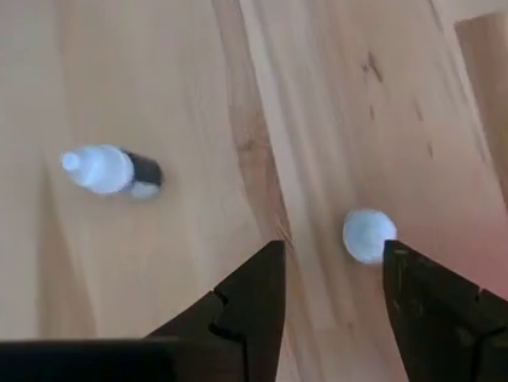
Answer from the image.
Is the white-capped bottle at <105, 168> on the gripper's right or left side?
That's left.
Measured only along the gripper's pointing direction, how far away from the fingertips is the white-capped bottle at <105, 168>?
1.3 inches forward.
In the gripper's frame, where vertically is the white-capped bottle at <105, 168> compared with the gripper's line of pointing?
Nudge it 0.6 inches up.
